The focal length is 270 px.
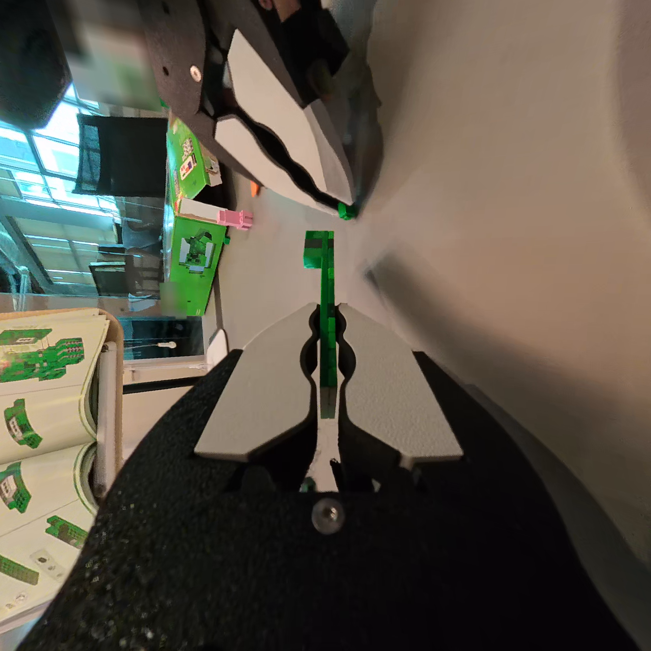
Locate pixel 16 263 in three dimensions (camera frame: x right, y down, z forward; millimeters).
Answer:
(-5218, -1040, 4617)

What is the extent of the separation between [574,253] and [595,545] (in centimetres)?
9.3

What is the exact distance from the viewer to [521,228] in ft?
0.335

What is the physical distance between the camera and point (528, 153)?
100 mm

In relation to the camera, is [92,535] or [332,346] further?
[332,346]

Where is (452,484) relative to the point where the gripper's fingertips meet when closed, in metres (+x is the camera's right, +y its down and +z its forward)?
(0.027, 0.043, -0.086)

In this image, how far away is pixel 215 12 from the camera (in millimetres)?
119

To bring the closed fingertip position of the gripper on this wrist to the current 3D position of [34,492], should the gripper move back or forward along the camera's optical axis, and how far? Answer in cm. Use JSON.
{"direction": "forward", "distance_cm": 16.8}

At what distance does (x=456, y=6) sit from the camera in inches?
4.78

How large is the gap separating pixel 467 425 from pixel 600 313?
0.058 metres

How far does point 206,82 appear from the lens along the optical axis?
147 mm

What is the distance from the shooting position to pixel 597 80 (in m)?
0.084

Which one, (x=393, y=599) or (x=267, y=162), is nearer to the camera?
(x=393, y=599)

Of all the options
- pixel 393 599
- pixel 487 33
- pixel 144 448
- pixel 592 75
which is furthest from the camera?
pixel 487 33

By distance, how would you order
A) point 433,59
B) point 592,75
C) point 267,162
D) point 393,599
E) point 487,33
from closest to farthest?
point 393,599, point 592,75, point 487,33, point 433,59, point 267,162

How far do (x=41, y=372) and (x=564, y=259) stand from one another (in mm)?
549

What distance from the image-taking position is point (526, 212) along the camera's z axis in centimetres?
10.1

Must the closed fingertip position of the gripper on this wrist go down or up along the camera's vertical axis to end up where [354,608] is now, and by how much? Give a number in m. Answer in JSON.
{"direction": "down", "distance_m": 0.050}

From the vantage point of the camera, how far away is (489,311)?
11.2 centimetres

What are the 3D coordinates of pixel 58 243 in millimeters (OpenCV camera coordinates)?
(-4702, -1438, 4816)

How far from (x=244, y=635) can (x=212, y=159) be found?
19.24 inches

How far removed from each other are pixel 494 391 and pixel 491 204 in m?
0.076

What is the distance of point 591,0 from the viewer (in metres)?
0.085

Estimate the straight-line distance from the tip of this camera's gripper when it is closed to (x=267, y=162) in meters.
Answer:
0.102

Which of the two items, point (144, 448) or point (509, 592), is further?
point (144, 448)

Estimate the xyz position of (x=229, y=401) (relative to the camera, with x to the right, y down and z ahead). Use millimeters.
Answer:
(-27, 21, 76)

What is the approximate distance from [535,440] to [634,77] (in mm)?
115
